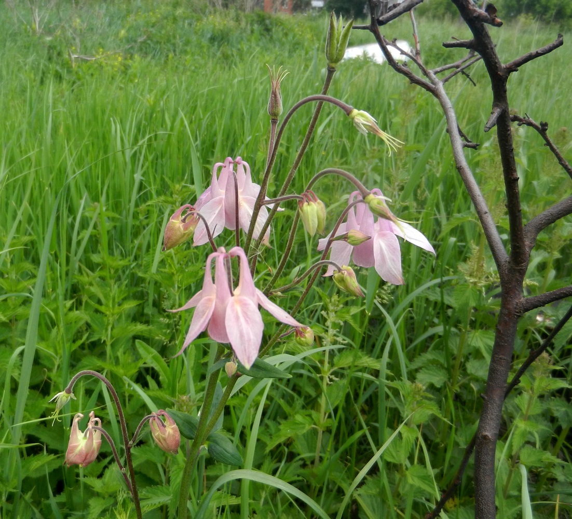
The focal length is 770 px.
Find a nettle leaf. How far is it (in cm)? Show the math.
Pixel: (291, 428)
Edge pixels: (266, 447), (311, 415)
Apparent size = √((311 - 266)² + (447 - 415)²) = 55 px
True size ≈ 4.0 cm
Distance from the camera = focal length · true size / apparent size = 770 · 4.0 / 55 = 56.0 cm
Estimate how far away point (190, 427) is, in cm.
47.7
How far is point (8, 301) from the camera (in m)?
0.608
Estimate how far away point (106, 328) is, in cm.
60.4
